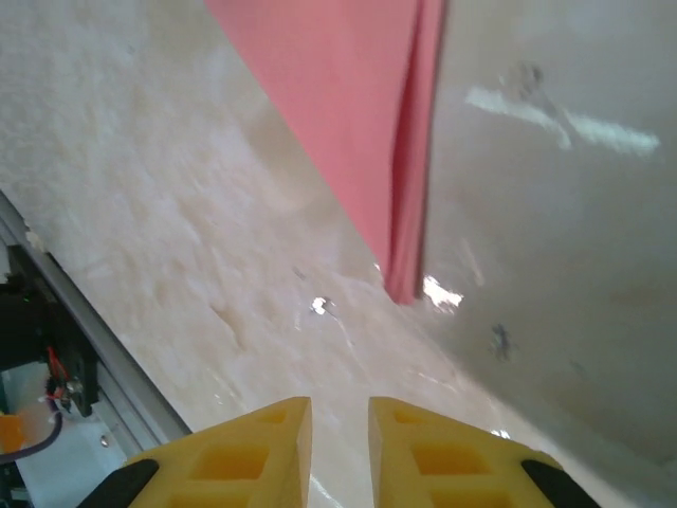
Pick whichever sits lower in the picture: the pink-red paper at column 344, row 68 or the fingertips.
the fingertips
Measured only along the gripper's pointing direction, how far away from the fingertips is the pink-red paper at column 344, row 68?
0.052 metres
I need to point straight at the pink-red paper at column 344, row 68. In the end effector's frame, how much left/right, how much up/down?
0.001 metres right, 0.070 metres up
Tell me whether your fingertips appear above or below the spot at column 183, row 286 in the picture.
below
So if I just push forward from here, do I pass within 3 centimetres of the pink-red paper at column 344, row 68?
nope
